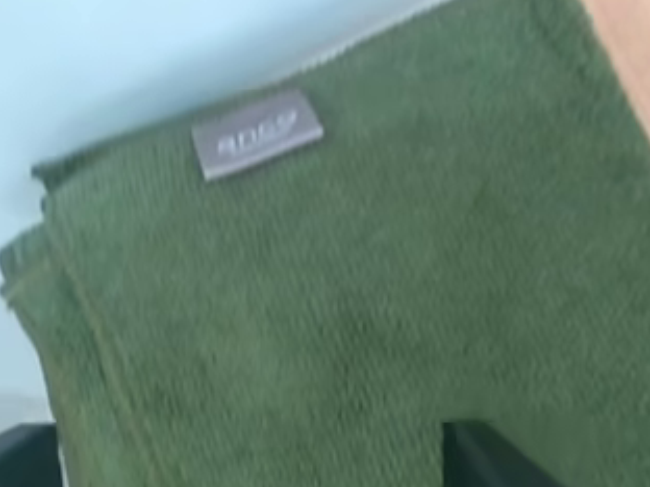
range to pixel (x=238, y=309) (millimeters)	201
range to pixel (x=551, y=436) (millimeters)	188
range to pixel (x=184, y=144) (millimeters)	220
range to pixel (x=507, y=371) (millimeters)	192
range to pixel (x=544, y=319) (millimeters)	194
range to pixel (x=238, y=229) (millimeters)	205
